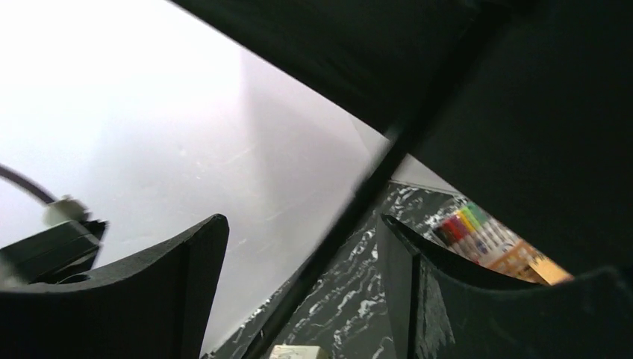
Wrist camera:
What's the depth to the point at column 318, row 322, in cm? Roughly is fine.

approximately 69 cm

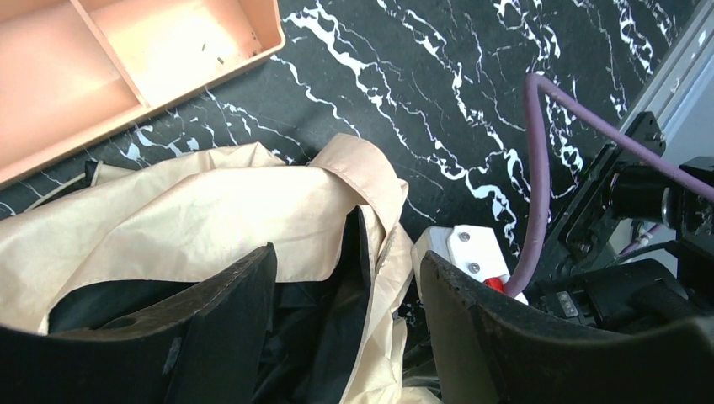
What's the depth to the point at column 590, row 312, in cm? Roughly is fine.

approximately 22 cm

